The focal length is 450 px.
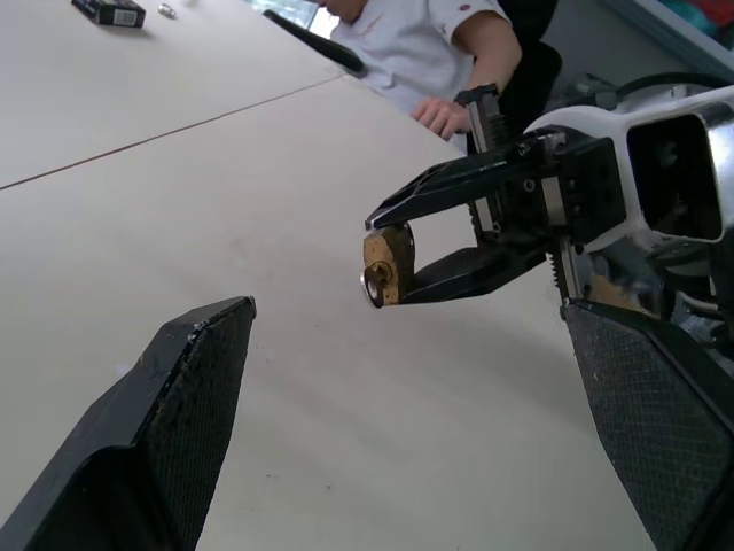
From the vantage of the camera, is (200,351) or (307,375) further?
(307,375)

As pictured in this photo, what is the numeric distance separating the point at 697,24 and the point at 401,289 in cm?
138.9

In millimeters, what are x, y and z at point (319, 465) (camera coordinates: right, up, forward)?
(-19, -76, 182)

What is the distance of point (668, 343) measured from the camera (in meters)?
0.07

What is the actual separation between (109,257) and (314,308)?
105 millimetres

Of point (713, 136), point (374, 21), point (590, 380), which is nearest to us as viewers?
point (590, 380)

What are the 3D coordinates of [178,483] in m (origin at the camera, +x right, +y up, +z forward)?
(-0.027, -0.030, 0.065)

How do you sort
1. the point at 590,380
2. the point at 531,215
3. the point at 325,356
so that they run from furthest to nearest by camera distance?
the point at 325,356, the point at 531,215, the point at 590,380

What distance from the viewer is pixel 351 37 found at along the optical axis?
0.98 metres

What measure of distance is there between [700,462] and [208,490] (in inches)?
2.91

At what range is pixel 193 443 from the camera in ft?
0.23

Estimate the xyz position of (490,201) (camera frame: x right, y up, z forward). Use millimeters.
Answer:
(54, 34, 198)

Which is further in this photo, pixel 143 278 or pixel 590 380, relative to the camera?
pixel 143 278

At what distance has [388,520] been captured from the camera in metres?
0.18

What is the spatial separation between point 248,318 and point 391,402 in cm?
14.2

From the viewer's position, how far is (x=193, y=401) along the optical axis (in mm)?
69

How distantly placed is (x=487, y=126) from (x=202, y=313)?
14.5 cm

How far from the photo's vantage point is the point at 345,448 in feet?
0.64

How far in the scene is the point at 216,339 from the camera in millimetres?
79

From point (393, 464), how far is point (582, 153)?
0.15 m

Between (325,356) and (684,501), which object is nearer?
(684,501)

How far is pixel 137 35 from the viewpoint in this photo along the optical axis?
40.1cm

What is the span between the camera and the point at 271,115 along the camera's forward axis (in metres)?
0.42
